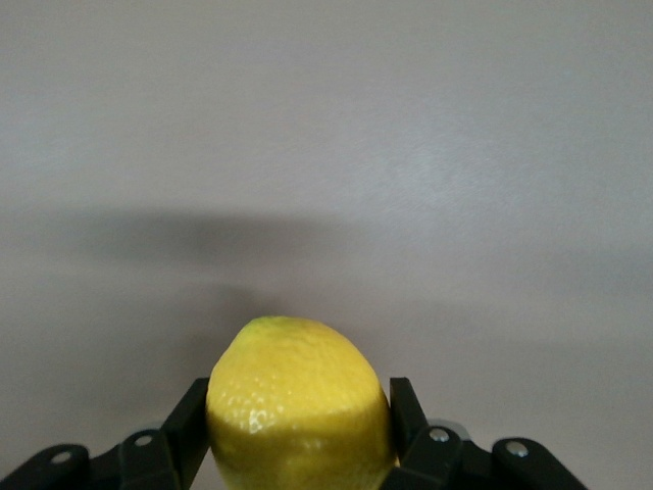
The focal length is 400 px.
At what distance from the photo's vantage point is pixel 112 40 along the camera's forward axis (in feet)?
0.678

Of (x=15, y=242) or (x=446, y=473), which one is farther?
(x=15, y=242)

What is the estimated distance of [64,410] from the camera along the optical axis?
229 mm

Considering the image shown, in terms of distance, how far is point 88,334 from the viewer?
8.86 inches

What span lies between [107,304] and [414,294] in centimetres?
17.4

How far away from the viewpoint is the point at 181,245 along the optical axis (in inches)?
8.57

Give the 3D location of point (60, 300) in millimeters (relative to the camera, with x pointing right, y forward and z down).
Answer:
(-153, 222, 31)

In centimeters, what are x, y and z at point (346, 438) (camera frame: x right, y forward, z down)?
(0.5, 12.2, 6.0)

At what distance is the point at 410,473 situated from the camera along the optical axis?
8.9cm

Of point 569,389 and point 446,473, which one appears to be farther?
point 569,389

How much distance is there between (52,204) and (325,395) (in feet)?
0.626

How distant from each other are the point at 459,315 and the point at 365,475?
0.402 ft

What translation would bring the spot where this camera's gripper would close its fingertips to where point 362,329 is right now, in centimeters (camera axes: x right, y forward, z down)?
(3.0, 5.9, -1.3)

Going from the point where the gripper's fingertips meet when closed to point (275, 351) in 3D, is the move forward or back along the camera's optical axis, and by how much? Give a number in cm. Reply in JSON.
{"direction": "back", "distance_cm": 2.7}

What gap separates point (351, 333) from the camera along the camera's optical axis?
0.733 ft

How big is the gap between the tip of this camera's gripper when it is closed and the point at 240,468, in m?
0.047

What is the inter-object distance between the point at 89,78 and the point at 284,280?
0.493ft

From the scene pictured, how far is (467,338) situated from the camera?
0.737ft

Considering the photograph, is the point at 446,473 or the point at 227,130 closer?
the point at 446,473

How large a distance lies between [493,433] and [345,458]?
0.147 m

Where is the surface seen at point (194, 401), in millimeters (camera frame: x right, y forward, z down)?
(-46, 134, 53)

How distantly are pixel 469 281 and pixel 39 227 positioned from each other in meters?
0.242

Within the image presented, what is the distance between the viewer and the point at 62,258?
0.722 feet

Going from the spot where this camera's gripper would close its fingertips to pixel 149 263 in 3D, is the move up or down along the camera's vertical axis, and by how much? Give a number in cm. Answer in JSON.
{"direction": "up", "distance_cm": 5.0}

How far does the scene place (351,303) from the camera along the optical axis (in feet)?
0.725
